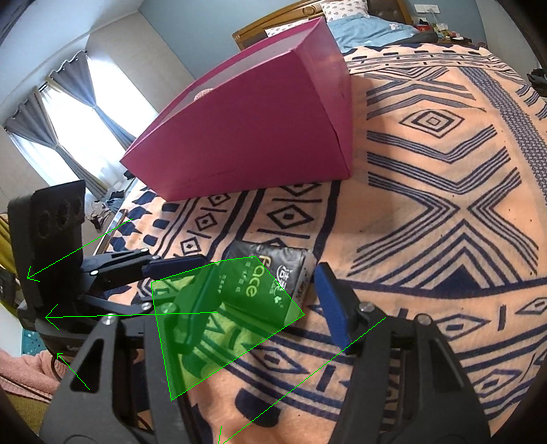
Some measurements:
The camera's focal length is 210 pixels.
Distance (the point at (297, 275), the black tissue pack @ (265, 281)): 20 millimetres
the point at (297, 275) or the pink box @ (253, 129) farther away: the pink box @ (253, 129)
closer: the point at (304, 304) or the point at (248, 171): the point at (304, 304)
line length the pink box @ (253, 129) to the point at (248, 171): 50 millimetres
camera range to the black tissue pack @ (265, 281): 122 millimetres
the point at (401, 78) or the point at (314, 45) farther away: the point at (401, 78)
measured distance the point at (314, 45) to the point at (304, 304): 179 millimetres
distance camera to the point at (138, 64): 1721 millimetres
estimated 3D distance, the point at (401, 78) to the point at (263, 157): 229 millimetres
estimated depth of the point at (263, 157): 165 millimetres
